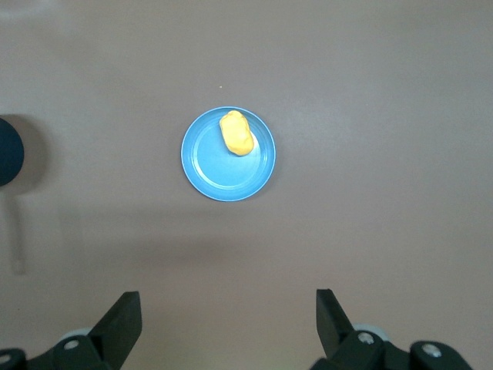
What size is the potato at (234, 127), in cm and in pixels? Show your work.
Real span ~ 9.0 cm
Edges: (228, 113), (245, 154)
Span in the image = sqrt((245 - 228)**2 + (154 - 113)**2) = 44 px
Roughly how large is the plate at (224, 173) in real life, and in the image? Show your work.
Real span ~ 20.0 cm
Edges: (228, 106), (228, 201)
Span in the image = 201 - 106 = 95 px
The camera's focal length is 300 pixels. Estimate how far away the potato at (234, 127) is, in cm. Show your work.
Distance from the camera = focal length * real span / span in the image = 300 * 9.0 / 44 = 61.4 cm
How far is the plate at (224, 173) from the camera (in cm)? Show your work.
Distance from the camera = focal length * real span / span in the image = 300 * 20.0 / 95 = 63.2 cm
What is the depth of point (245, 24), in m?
0.624
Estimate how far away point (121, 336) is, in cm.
12.5
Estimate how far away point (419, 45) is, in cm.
62.4
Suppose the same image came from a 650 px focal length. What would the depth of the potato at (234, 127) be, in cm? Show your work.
Distance from the camera = focal length * real span / span in the image = 650 * 9.0 / 44 = 133.0 cm
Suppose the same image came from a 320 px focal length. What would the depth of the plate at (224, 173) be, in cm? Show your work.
Distance from the camera = focal length * real span / span in the image = 320 * 20.0 / 95 = 67.4 cm
